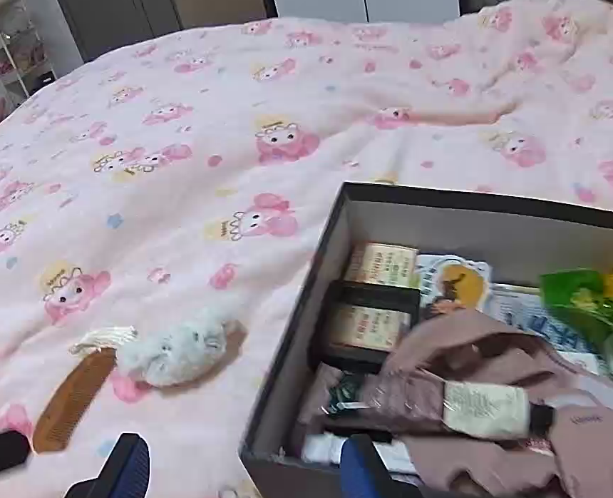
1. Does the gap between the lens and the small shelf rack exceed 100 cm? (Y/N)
Y.
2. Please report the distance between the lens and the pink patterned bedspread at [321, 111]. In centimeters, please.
61.2 cm.
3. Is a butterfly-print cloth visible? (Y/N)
N.
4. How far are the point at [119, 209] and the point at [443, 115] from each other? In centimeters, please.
46.2 cm.
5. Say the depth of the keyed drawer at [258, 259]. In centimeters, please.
I can't tell, because I don't see any keyed drawer.
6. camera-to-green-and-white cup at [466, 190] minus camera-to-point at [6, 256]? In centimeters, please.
I can't find the green-and-white cup in this picture.
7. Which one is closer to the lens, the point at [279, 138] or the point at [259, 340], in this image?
The point at [259, 340].
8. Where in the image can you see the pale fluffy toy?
[177, 349]
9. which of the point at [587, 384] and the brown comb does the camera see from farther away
The brown comb.
